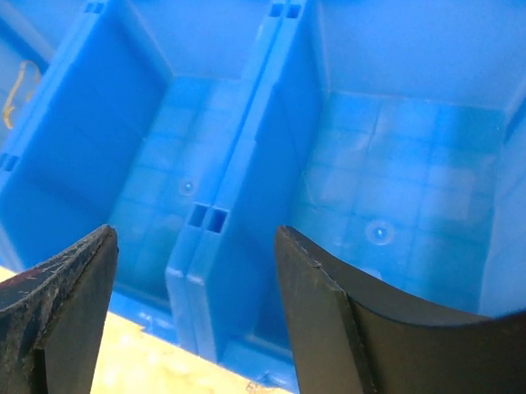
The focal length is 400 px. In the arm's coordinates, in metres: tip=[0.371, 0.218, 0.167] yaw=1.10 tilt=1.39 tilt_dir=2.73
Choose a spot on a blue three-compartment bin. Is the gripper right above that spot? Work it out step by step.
Blue three-compartment bin: at (350, 103)
Spot straight below the gripper: (271, 306)
Error right in the picture ≈ 0.079 m
Error up in the picture ≈ 0.151 m
Picture right, in the arm's axes = (cos(yaw), sin(yaw)) = (cos(1.10), sin(1.10)) = (0.454, 0.891)
Picture up, in the arm's axes = (-sin(yaw), cos(yaw)) = (-0.891, 0.454)
Move = error right * picture right + error up * picture up = 0.079 * (0.454, 0.891) + 0.151 * (-0.891, 0.454) = (-0.099, 0.139) m
New position = tip + move = (0.371, 0.218) + (-0.099, 0.139) = (0.272, 0.357) m
Distance to move = sqrt((-0.099)^2 + 0.139^2) = 0.171 m
Lined up (within 0.02 m)? 0.171 >= 0.02, so no
